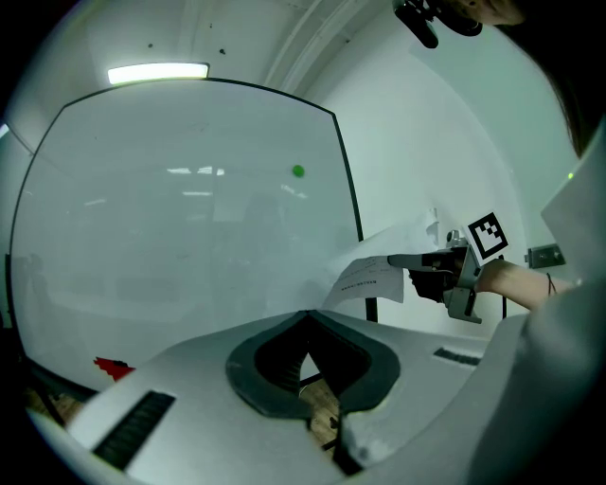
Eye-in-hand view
In this photo, of the point at <400, 266> and the point at <338, 114>, the more distant one is the point at <338, 114>.
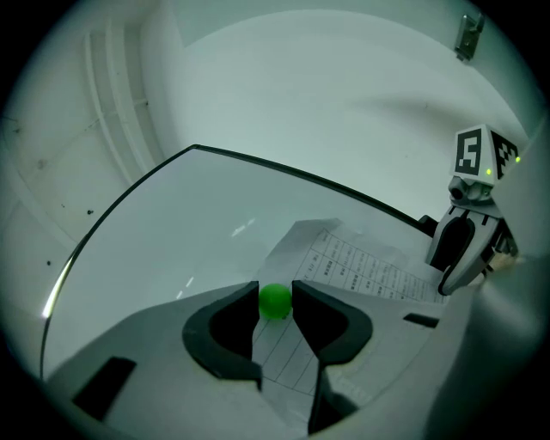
In this photo, of the point at <228, 164> and the point at <207, 187>, the more distant one is the point at <228, 164>.
